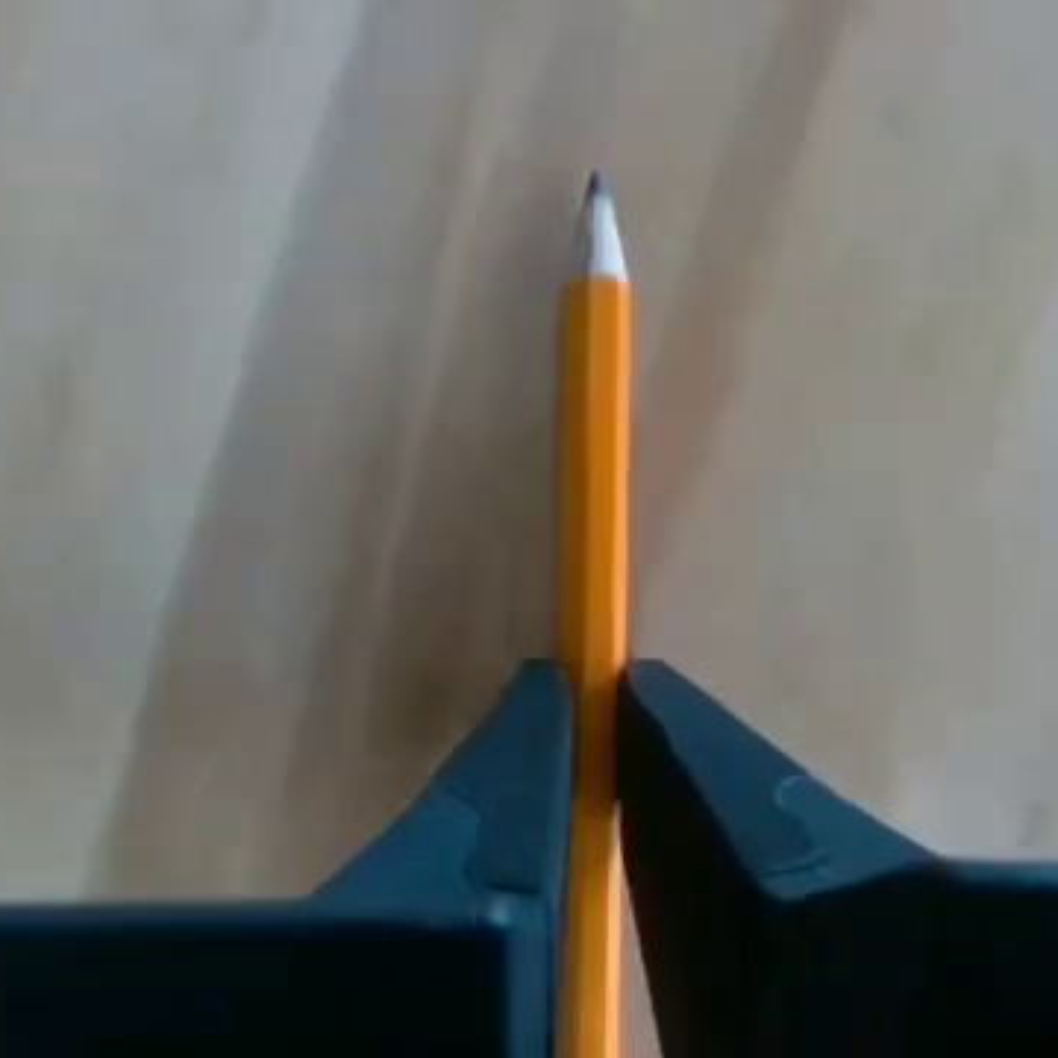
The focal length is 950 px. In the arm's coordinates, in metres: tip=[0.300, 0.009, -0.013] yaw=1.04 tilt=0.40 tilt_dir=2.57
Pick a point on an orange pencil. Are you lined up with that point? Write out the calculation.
Orange pencil: pixel (595, 442)
Where the gripper would land: (583, 692)
Offset right in the image ≈ 0.000 m
Offset up in the image ≈ 0.026 m
Image right, in the arm's axes = (cos(yaw), sin(yaw)) = (cos(1.04), sin(1.04)) = (0.506, 0.862)
Image up, in the arm's axes = (-sin(yaw), cos(yaw)) = (-0.862, 0.506)
Move = offset right * image right + offset up * image up = 0.000 * (0.506, 0.862) + 0.026 * (-0.862, 0.506) = (-0.022, 0.013) m
Goal = tip + move = (0.300, 0.009) + (-0.022, 0.013) = (0.278, 0.022) m
Distance to move = sqrt((-0.022)^2 + 0.013^2) = 0.026 m
Lined up (within 0.02 m)? 0.026 >= 0.02, so no
